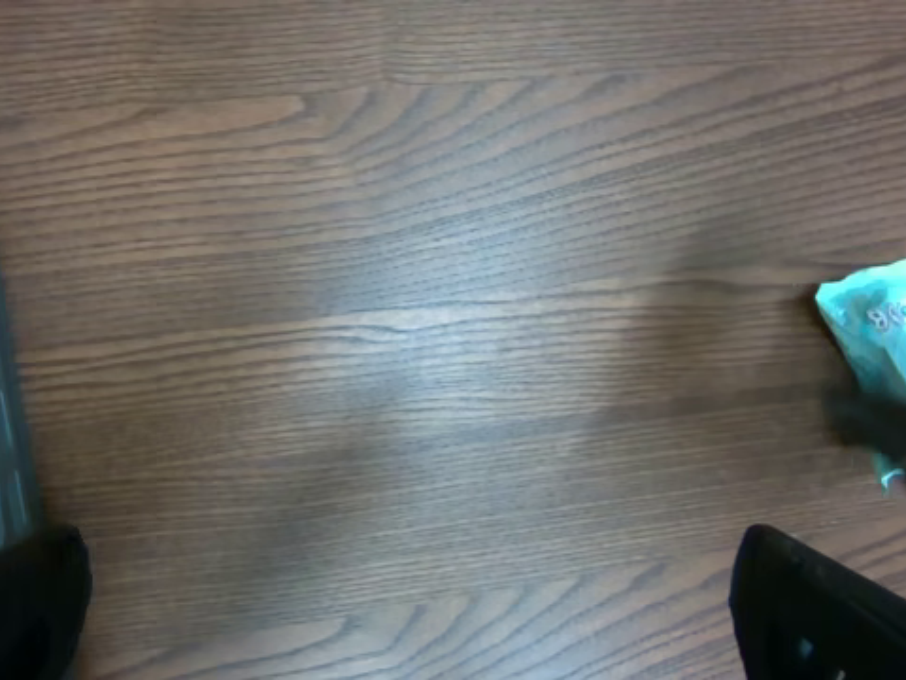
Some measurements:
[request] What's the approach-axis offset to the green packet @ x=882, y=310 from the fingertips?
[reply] around 0.247m
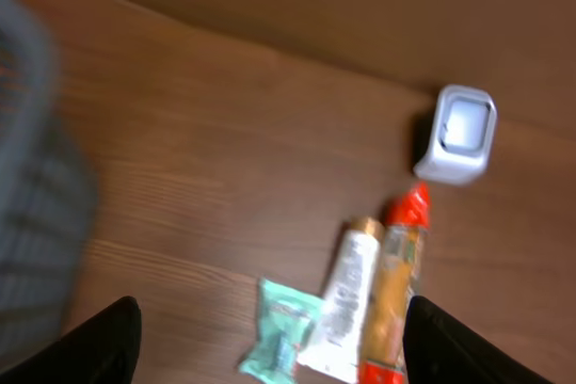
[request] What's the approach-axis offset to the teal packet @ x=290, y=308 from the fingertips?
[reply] around 0.275m
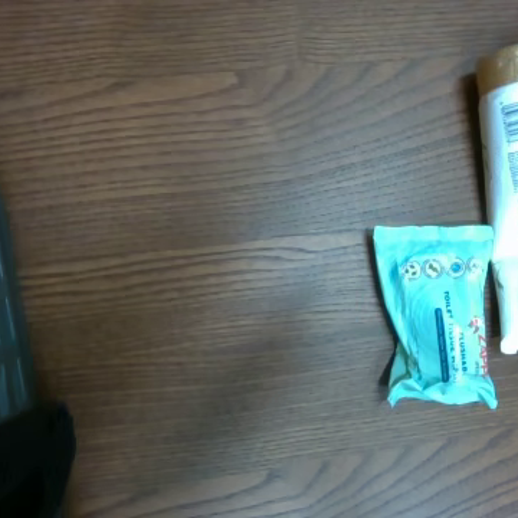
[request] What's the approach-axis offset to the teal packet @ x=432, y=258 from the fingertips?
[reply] around 0.221m
